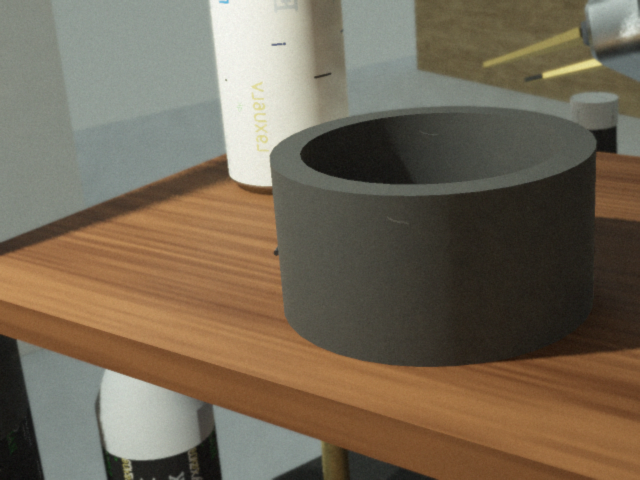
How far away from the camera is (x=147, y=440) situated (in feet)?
1.651

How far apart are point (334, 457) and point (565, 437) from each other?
377 millimetres

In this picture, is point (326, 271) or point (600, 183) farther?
point (600, 183)

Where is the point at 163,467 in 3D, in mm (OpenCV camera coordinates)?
(-78, 114, 509)

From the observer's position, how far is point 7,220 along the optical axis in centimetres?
262.3

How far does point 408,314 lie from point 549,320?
4.0 cm

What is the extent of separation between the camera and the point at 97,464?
221.1cm

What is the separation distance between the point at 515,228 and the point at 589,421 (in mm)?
52

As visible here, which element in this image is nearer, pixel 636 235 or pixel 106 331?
pixel 106 331

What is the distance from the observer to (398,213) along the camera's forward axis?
0.841 feet

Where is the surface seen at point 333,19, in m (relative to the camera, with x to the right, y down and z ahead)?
(0.005, -0.087, 0.403)

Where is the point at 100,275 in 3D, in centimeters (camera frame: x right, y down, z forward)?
(-7.6, 1.2, 35.0)

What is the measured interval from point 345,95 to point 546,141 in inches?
5.13

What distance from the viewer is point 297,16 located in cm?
39.2

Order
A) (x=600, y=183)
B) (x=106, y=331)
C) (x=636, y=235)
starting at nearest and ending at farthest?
(x=106, y=331) → (x=636, y=235) → (x=600, y=183)

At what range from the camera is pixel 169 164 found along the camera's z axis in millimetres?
4429

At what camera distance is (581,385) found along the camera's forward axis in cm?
25.5

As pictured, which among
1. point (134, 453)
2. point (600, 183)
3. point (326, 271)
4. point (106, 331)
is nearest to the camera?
point (326, 271)

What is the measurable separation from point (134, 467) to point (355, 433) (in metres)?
0.280

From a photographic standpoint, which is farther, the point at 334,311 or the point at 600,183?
the point at 600,183

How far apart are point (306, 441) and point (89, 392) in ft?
2.027

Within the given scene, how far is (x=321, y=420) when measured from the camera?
0.862ft

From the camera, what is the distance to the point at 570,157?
0.274m
